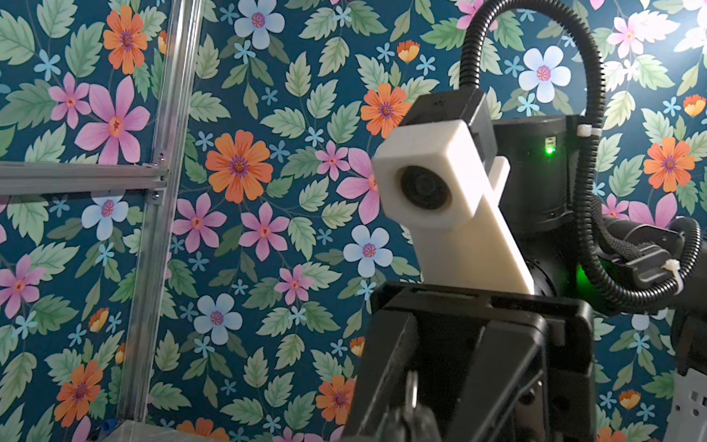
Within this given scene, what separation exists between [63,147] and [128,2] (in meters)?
0.217

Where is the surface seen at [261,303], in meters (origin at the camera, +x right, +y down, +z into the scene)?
(-0.160, 0.139, 0.773)

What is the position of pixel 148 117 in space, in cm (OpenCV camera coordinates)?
(-32.9, -16.3, 71.7)

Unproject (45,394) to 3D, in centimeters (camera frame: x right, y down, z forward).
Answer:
(-41.5, 22.1, 63.5)

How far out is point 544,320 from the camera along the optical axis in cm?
15.9

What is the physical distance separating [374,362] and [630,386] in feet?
2.450

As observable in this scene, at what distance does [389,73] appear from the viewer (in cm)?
69.2

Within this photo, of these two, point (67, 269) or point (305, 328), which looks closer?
point (67, 269)

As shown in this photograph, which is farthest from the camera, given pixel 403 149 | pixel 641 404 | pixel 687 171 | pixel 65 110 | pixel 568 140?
pixel 641 404

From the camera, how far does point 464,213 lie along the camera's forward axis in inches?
5.70

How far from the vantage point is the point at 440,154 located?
133 millimetres

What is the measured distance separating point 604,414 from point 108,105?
3.110ft

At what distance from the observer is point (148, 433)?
732mm

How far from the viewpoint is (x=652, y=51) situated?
2.010 feet

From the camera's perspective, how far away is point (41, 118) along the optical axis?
0.539 meters

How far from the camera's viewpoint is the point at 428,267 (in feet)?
0.635

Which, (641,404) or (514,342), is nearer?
(514,342)

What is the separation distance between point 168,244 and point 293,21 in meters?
0.433

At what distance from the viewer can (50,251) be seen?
59.4 centimetres

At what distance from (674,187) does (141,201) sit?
925 millimetres

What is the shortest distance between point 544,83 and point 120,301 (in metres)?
0.799

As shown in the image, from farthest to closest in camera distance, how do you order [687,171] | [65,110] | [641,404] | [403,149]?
[641,404], [687,171], [65,110], [403,149]

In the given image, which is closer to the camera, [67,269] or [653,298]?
[653,298]
